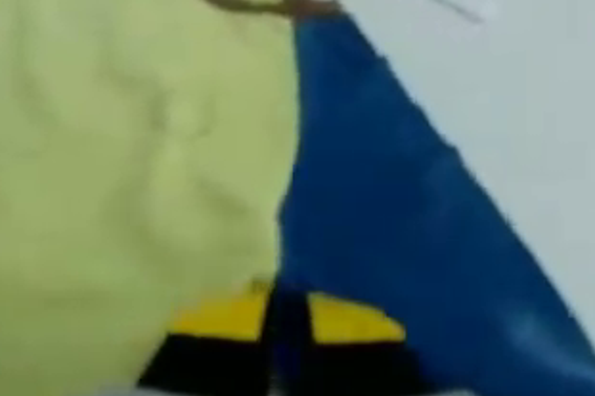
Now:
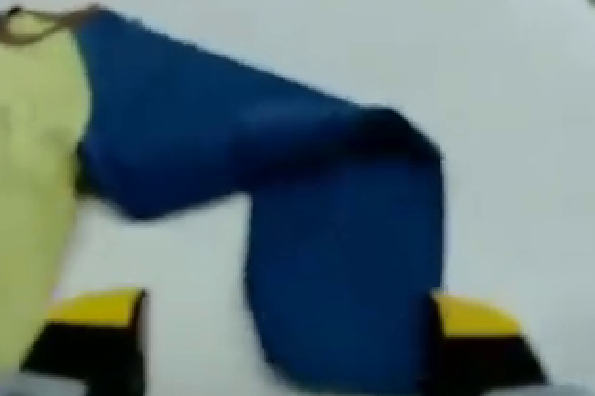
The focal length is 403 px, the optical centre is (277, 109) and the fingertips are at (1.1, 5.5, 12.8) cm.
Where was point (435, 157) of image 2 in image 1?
out of view
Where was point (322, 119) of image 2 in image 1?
[577, 382]
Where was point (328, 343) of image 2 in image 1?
out of view
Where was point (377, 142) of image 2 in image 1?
out of view
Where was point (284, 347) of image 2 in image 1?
out of view
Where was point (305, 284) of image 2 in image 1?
out of view
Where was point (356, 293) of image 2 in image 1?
out of view
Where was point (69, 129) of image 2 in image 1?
[251, 200]
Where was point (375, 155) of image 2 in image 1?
out of view
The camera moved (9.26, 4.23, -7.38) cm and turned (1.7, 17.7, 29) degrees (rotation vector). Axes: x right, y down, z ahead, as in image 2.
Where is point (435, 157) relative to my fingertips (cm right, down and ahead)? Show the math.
In image 1: out of view, so can't triangulate
Depth ≈ 20.4 cm
Right of the camera ≈ 8.5 cm
Down from the camera ≈ 2.6 cm
Offset = (right, down, depth) - fingertips = (8.5, 2.6, 20.4) - (1.1, 5.5, 12.8) = (7.4, -2.9, 7.6) cm
Is that point where the fingertips would close? no
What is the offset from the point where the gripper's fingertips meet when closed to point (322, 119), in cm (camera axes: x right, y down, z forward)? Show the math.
In image 1: (577, 382)
Lens distortion: too large to triangulate
Depth ≈ 21.0 cm
Right of the camera = (x - centre x) · depth / focal length = (322 - 277) · 21.0 / 403 = 2.3 cm
Down from the camera = (y - centre y) · depth / focal length = (119 - 109) · 21.0 / 403 = 0.5 cm
Offset = (right, down, depth) - fingertips = (2.3, 0.5, 21.0) - (1.1, 5.5, 12.8) = (1.2, -5.0, 8.2) cm
Is that point where the fingertips would close? no
